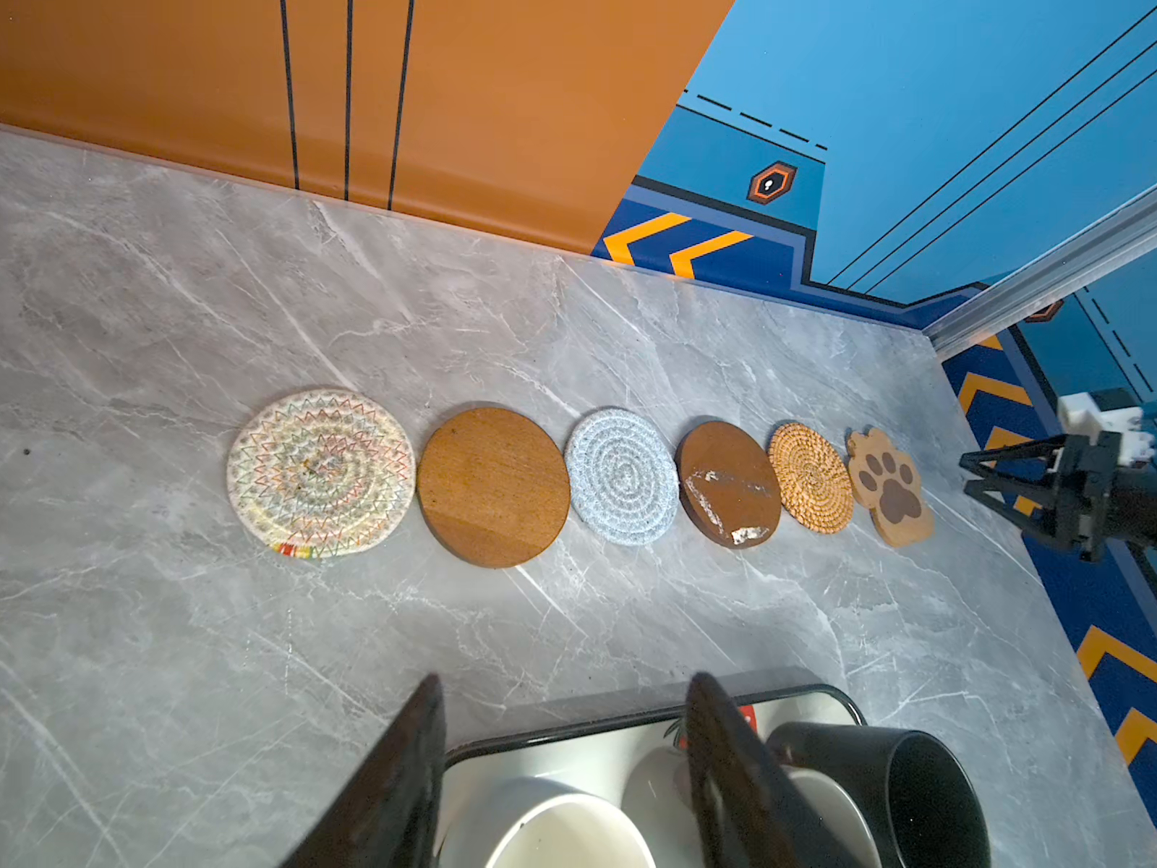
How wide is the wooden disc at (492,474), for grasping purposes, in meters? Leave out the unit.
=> 0.107
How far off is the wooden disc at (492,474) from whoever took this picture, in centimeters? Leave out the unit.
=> 34.4
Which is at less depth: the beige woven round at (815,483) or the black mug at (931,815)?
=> black mug
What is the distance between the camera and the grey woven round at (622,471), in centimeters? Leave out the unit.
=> 39.4
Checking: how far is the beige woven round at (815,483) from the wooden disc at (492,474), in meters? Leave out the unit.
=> 0.328
